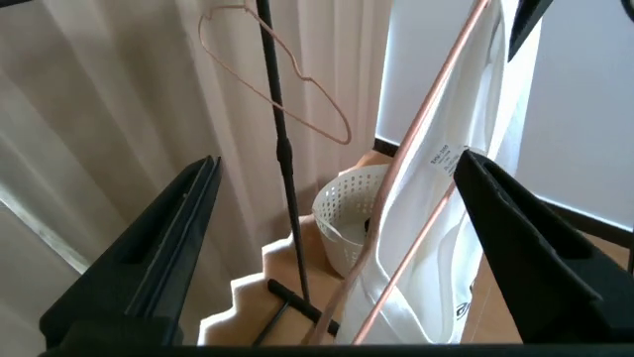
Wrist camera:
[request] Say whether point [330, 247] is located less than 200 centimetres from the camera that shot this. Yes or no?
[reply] yes
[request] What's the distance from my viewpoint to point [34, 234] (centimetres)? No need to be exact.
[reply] 56 centimetres
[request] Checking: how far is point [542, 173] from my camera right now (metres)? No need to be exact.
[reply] 1.33 metres
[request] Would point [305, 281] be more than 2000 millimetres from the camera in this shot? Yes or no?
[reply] no
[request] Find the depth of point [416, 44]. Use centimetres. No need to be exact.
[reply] 136 centimetres
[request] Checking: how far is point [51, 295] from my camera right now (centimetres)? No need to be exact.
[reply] 63 centimetres
